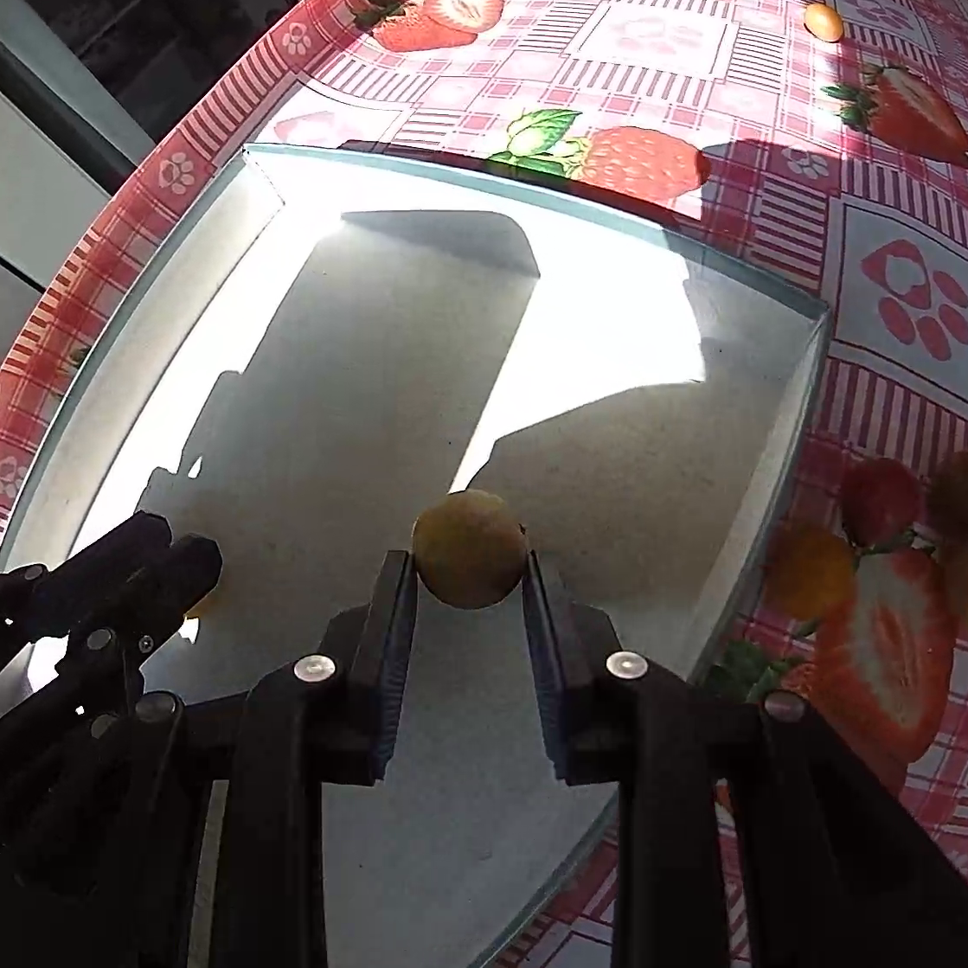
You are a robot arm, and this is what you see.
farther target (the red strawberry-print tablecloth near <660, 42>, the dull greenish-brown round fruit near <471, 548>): The red strawberry-print tablecloth.
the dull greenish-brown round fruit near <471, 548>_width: 0.025 m.
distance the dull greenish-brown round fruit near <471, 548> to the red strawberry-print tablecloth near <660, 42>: 0.244 m.
